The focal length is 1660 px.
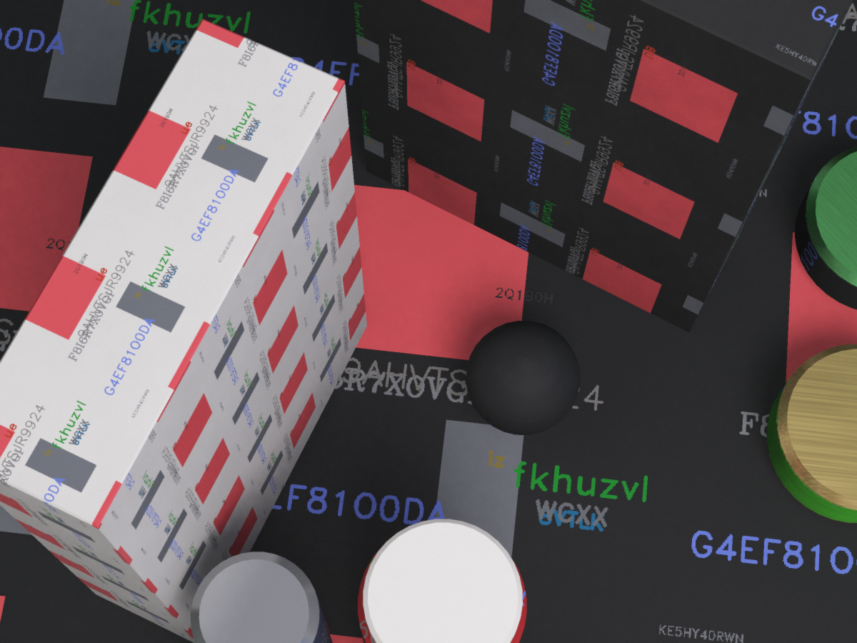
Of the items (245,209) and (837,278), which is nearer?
(245,209)

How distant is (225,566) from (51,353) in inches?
6.16

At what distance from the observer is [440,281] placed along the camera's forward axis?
86.9 centimetres

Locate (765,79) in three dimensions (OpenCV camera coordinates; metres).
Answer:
(0.124, -0.089, 0.609)

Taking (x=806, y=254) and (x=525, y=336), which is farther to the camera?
(x=806, y=254)

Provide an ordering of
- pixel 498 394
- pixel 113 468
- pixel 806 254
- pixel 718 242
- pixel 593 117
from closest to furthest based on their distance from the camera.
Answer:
pixel 113 468
pixel 593 117
pixel 718 242
pixel 498 394
pixel 806 254

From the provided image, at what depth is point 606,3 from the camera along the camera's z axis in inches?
24.32

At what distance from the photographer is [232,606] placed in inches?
26.75

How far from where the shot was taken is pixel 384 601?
66.9cm

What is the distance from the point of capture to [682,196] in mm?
726

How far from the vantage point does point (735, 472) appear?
837 millimetres

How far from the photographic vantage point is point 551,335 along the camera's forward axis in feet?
2.655

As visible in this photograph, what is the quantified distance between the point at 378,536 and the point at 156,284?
0.286 metres

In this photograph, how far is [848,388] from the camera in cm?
81.5

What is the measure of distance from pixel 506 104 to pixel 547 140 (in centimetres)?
2.6

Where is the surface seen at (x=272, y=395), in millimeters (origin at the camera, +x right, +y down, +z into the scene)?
(-67, 32, 715)

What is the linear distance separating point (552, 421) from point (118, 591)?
0.222 m
